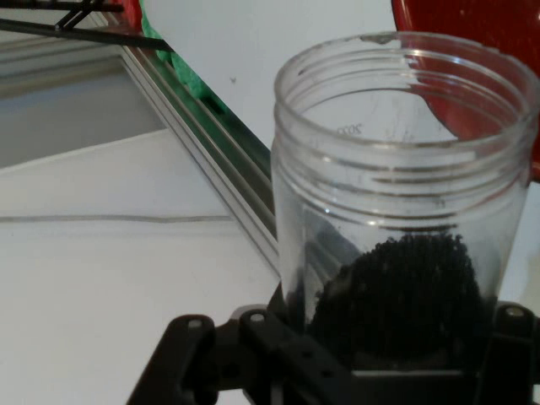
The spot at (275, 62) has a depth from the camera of 45.1cm.
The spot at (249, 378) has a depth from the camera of 13.1cm.
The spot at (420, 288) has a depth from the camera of 12.2cm.
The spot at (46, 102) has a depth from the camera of 95.2cm.
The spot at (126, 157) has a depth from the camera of 84.3cm.
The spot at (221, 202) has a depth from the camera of 75.2cm.
